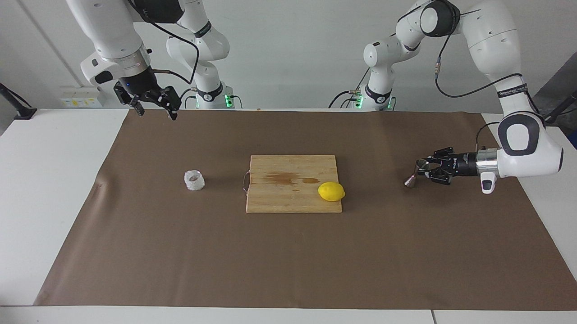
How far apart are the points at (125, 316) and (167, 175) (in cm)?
46.8
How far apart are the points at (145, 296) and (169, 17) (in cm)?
74.0
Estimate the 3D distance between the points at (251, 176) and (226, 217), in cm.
17.7
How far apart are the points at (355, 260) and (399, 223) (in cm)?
20.6
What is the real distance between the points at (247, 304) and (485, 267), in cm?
73.3
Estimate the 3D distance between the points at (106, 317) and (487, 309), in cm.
107.2
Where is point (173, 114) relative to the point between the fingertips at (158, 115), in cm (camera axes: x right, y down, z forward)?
5.1, 0.2, -2.3
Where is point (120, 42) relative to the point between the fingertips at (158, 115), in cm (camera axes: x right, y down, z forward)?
3.3, -10.1, -22.3
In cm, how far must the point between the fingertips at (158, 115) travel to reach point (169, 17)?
27.1
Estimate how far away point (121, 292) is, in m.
0.802
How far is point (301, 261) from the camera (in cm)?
85.9
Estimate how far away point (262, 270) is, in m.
0.841
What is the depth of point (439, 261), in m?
0.863
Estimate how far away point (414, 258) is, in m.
0.867
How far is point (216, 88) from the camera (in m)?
1.274
